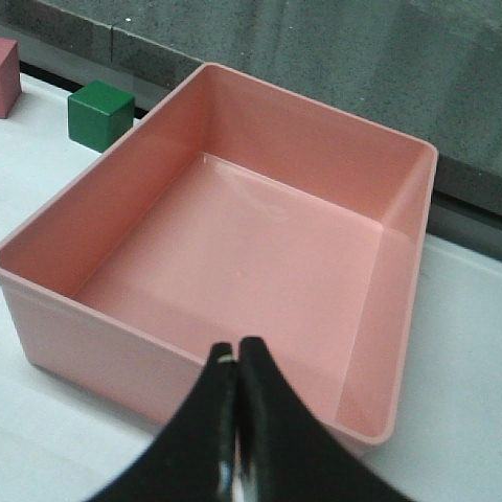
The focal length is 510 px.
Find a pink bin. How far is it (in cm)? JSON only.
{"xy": [260, 211], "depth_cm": 52.0}
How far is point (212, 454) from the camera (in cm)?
7.1
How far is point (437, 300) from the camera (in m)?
0.490
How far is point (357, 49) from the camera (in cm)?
64.0
